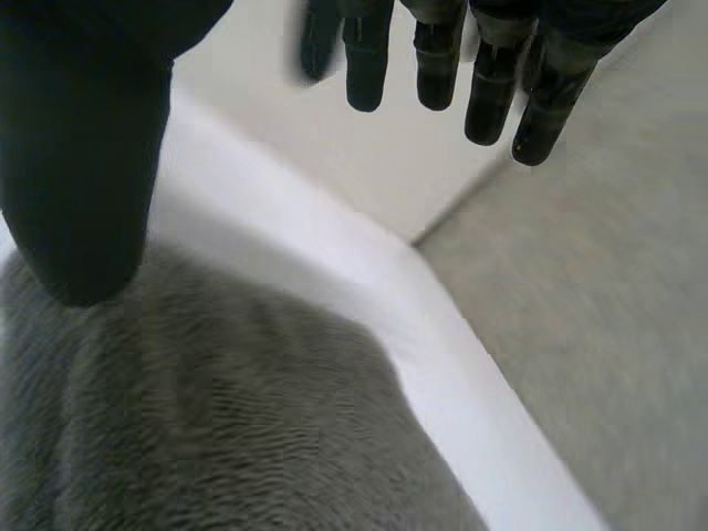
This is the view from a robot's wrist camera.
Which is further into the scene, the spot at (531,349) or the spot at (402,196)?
spot at (402,196)
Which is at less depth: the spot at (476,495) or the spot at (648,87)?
spot at (476,495)
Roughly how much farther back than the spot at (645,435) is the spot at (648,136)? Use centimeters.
13.5
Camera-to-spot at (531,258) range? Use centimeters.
72.7
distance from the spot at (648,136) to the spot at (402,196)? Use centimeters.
40.2
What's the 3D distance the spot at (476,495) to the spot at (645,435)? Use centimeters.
31.9
